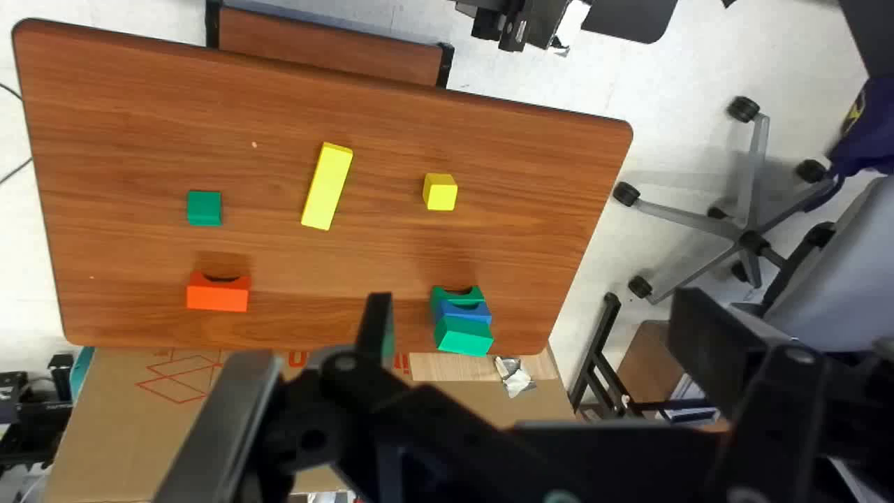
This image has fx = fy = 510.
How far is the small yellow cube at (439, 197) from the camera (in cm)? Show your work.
Actual size ~ 3.7 cm
Endpoints: (439, 210), (441, 174)
Apparent size = sqrt((441 - 439)**2 + (210 - 174)**2) = 36 px
Depth = focal length * actual size / apparent size = 510 * 3.7 / 36 = 52.4 cm
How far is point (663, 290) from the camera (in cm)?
161.0
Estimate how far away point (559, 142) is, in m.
0.550
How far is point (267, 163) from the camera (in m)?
0.511
